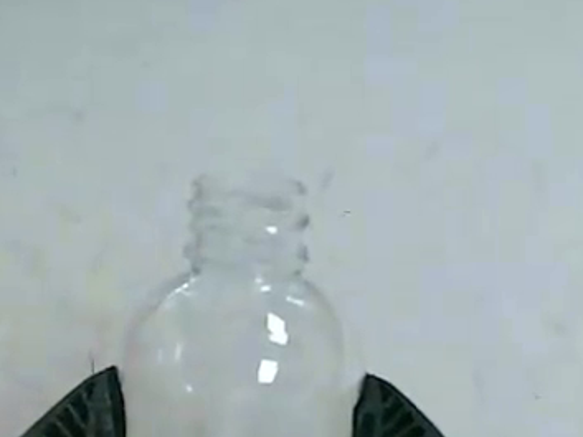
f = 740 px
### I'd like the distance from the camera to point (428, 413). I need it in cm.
That's 20.8 cm.

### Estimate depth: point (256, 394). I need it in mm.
It's 198 mm away.

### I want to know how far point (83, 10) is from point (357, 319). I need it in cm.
Around 20.9 cm.

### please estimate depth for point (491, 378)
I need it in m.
Approximately 0.216 m.

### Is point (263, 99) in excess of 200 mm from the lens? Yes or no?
yes

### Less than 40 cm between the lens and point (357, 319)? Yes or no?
yes

